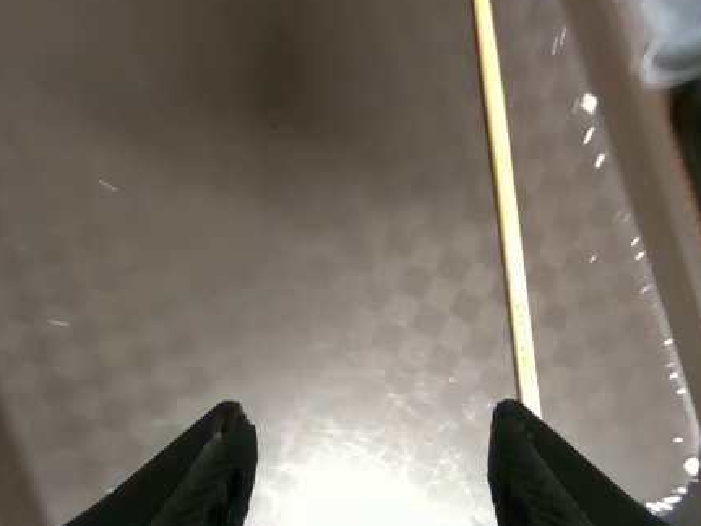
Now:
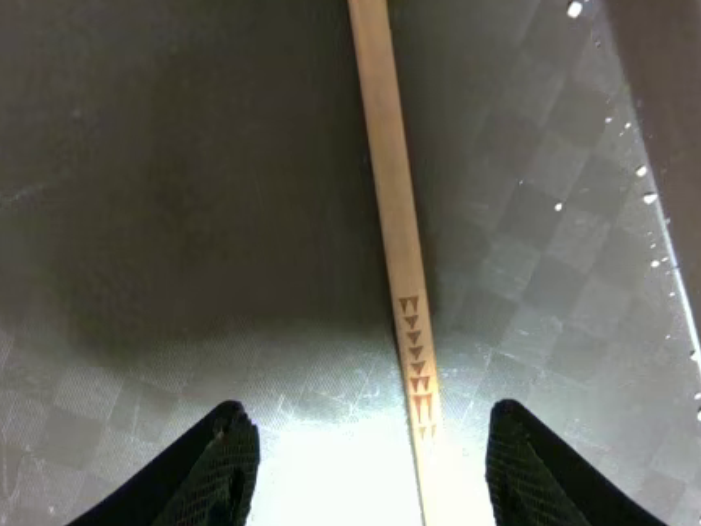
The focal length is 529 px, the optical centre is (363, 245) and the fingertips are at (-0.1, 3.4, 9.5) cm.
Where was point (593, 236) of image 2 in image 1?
[611, 275]
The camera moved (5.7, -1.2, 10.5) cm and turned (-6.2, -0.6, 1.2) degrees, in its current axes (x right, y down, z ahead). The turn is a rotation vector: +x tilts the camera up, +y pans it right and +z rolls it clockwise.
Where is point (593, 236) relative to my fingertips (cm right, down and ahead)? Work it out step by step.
In image 1: (611, 275)
Lens distortion: small, but the parallax is too slight for a reliable depth
Estimated depth ≈ 12.0 cm
Right of the camera = (x − centre x) × depth / focal length = (593 − 363) × 12.0 / 529 = 5.2 cm
Down from the camera = (y − centre y) × depth / focal length = (236 − 245) × 12.0 / 529 = -0.2 cm
Offset = (right, down, depth) − fingertips = (5.2, -0.2, 12.0) − (-0.1, 3.4, 9.5) = (5.3, -3.6, 2.5) cm
Would closing now pinch that exact spot? no
